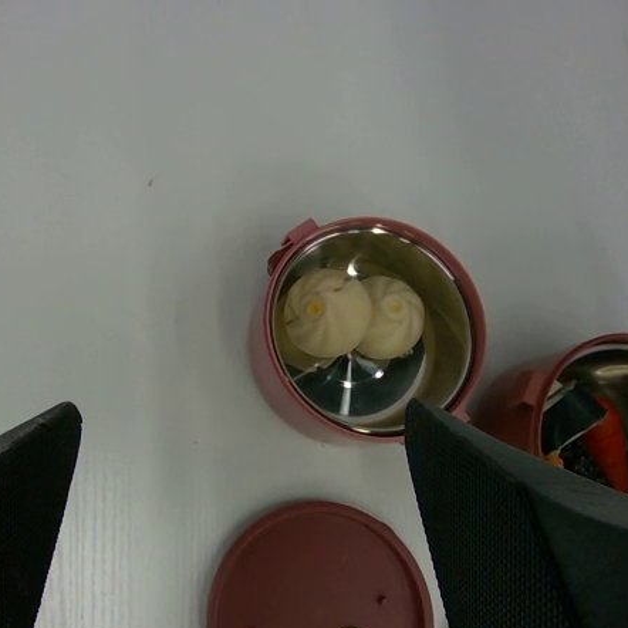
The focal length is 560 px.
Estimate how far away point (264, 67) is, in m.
0.449
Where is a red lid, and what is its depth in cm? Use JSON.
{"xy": [317, 576], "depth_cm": 36.5}
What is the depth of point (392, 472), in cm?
39.1
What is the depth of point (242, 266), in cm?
40.9
